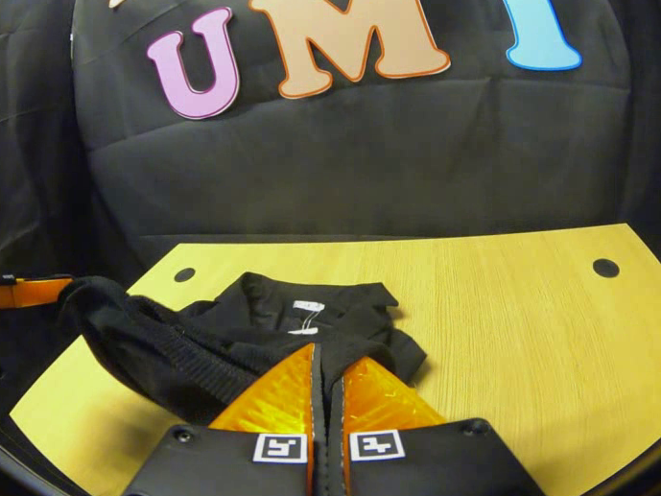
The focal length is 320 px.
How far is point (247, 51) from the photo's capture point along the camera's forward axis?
548 millimetres

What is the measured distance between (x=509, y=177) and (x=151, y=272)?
0.854m

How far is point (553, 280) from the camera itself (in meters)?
0.409

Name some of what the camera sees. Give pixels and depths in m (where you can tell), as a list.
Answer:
- ribbed sleeve (140, 336)
- wrinkled black cloth wall (381, 153): 0.608 m
- table (554, 344): 0.310 m
- garment (295, 326): 0.459 m

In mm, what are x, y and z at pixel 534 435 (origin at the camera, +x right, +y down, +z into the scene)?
(211, 217, 212)

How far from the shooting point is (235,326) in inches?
17.90

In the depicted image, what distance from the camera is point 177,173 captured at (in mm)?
784

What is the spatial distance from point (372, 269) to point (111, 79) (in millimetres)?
931

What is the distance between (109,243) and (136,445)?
932 mm

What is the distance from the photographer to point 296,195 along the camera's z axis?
723mm

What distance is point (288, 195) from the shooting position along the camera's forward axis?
2.396 ft

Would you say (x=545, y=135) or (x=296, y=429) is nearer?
(x=296, y=429)

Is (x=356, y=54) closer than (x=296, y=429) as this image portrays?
No

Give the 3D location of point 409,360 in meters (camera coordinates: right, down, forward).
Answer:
(0.092, 0.146, 0.336)

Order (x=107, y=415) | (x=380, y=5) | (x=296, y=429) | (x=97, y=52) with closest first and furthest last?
(x=296, y=429) < (x=107, y=415) < (x=380, y=5) < (x=97, y=52)

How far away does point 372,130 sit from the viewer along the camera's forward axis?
1.928 ft

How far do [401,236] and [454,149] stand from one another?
249mm

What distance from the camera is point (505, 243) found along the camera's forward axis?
530mm
